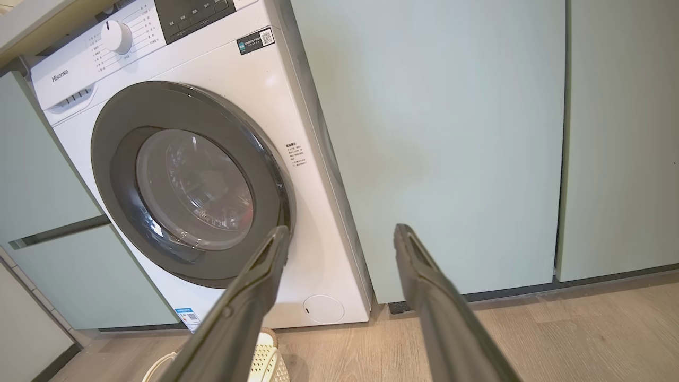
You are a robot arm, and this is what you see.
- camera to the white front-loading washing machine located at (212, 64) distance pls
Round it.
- Approximately 48 cm.
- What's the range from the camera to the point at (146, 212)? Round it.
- About 65 cm from the camera.
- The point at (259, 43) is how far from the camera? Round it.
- About 45 cm from the camera.
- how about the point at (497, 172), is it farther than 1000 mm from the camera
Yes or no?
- No.
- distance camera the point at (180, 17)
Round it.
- Approximately 46 cm.
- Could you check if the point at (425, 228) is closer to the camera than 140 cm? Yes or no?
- Yes.
